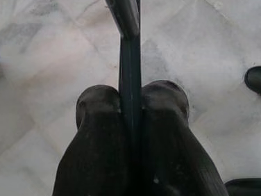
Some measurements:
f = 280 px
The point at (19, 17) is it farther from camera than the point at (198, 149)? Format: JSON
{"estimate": true}

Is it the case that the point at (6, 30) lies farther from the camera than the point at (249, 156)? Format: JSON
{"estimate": true}

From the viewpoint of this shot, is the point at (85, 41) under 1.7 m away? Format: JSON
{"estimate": true}

